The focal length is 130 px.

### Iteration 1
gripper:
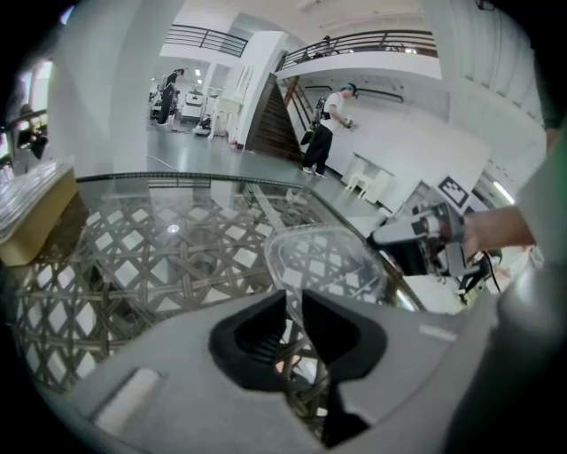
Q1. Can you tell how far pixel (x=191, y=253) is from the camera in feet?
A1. 0.4 feet

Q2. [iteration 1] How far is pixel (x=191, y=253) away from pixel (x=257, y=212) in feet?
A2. 0.4 feet

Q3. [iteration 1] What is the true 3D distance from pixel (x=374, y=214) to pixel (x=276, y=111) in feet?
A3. 10.5 feet


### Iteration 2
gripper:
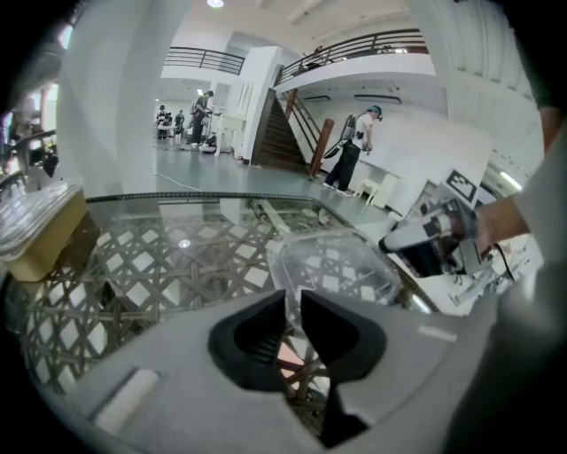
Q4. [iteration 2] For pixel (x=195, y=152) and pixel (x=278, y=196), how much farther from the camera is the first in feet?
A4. 5.6 feet

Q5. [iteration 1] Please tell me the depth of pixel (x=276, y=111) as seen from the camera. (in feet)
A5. 8.8 feet

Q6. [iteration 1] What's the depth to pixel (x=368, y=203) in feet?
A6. 8.1 feet

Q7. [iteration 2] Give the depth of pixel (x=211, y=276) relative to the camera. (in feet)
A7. 0.4 feet

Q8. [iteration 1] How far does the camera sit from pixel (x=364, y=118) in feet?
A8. 8.3 feet

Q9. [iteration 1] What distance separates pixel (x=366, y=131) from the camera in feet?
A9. 8.5 feet

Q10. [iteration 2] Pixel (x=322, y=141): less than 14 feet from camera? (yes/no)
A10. yes

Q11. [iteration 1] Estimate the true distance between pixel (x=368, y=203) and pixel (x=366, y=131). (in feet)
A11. 6.1 feet

